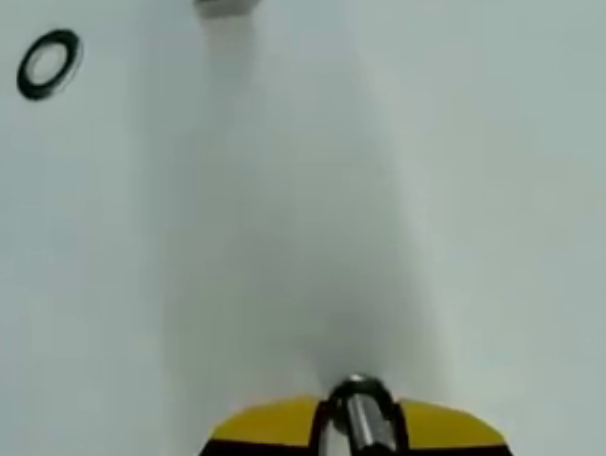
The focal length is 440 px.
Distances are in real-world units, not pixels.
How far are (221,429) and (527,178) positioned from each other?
12.9cm

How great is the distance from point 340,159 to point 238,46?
6.1cm

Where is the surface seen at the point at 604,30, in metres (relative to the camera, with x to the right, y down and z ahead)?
(0.138, -0.091, 0.154)

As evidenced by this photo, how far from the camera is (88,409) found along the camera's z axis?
0.137 m

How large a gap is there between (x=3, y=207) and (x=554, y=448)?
232 millimetres

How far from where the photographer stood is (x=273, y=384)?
13.6 cm

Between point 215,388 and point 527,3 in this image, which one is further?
point 527,3

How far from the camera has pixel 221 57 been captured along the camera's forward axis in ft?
0.521

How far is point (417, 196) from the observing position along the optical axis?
14.4 cm

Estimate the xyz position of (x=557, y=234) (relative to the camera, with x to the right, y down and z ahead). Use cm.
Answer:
(9.0, 0.3, 13.9)

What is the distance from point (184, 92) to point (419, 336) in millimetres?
120

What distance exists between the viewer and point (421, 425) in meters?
0.089

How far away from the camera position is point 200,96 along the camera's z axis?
15.6 centimetres

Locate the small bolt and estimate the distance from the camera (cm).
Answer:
[365, 407], 11.8 cm

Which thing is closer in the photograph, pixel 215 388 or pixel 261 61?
pixel 215 388

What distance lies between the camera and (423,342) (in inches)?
5.32

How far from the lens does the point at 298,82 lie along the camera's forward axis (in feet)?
0.508
